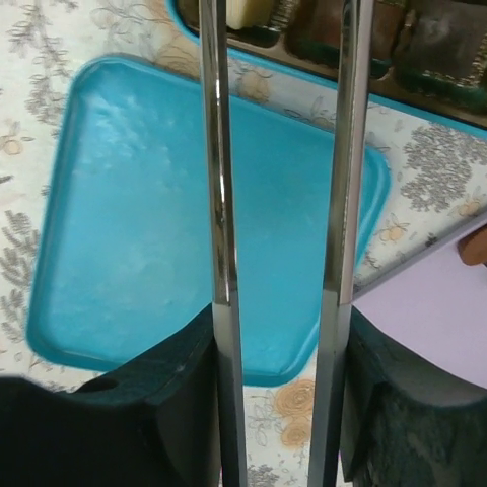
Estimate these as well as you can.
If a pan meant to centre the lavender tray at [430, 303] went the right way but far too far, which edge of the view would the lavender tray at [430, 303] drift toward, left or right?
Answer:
Left
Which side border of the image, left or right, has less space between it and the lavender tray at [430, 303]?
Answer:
Right
